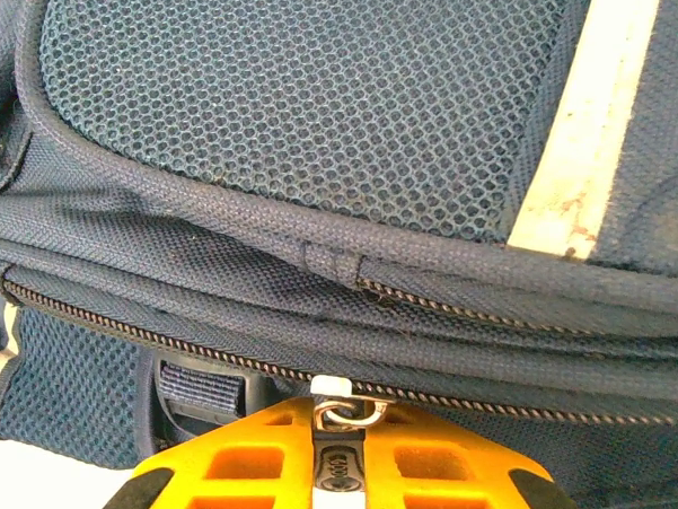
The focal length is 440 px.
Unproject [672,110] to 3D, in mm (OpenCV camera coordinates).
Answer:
(51, -22, 66)

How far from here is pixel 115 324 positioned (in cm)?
8.3

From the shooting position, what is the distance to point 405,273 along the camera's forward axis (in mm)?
66

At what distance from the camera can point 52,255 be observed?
0.084 meters

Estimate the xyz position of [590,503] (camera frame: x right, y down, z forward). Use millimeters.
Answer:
(55, 54, 94)

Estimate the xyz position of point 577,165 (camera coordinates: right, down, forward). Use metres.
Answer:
(0.036, -0.014, 0.067)

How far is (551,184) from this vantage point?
0.219 feet

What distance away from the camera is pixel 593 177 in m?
0.066

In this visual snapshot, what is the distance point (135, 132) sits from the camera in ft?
0.261

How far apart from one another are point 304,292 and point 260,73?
0.133 feet

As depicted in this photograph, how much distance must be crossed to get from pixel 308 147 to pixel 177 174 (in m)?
0.023

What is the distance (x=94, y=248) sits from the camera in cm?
7.9

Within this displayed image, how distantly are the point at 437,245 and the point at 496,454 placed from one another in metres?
0.034

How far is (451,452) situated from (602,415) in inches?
0.95

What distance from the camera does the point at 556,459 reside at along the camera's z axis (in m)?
0.093

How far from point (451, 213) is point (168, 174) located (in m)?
0.047

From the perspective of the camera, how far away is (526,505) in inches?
2.16
